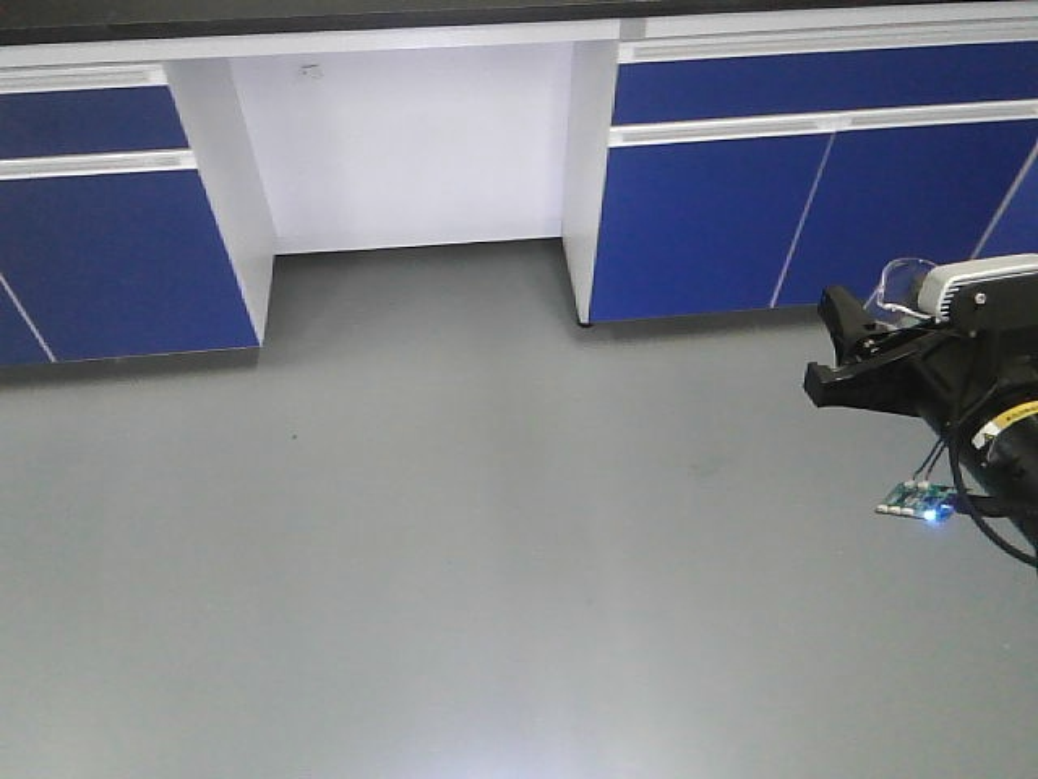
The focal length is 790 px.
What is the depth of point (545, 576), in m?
1.386
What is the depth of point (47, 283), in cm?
143.8
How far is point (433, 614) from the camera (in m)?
1.351
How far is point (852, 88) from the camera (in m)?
1.333
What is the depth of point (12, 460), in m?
1.556
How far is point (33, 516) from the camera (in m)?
1.485
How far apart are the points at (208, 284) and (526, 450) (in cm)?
68.5
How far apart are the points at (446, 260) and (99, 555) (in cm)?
98.0
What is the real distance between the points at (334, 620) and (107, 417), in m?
0.696
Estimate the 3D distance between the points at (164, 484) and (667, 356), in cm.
106.1
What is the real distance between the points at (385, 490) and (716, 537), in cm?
62.2
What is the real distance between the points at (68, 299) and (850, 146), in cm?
145.2
